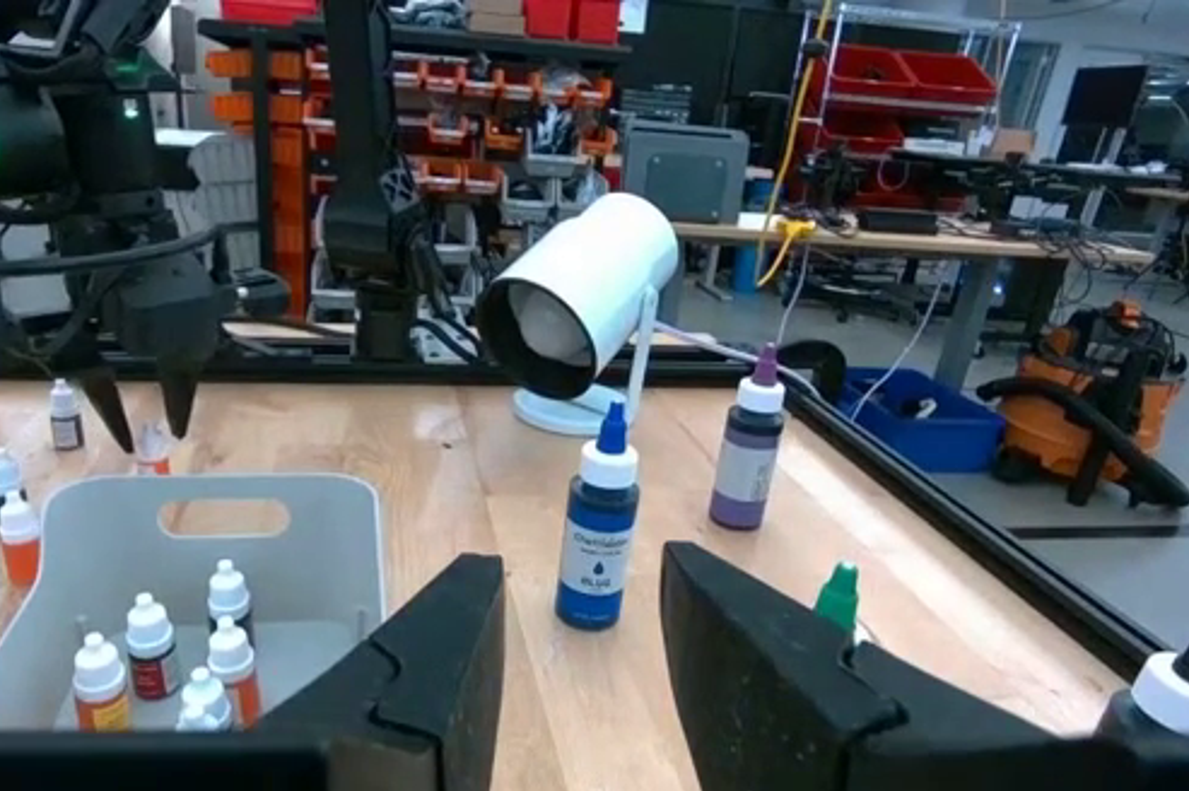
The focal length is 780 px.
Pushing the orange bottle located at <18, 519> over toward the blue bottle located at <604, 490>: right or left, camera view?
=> right
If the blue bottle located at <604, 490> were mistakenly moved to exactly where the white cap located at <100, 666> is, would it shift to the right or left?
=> left
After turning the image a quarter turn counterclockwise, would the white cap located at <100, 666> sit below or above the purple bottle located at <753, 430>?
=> below
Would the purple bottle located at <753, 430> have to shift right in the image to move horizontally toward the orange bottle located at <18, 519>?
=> no
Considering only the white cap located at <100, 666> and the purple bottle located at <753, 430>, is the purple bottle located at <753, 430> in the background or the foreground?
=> the background
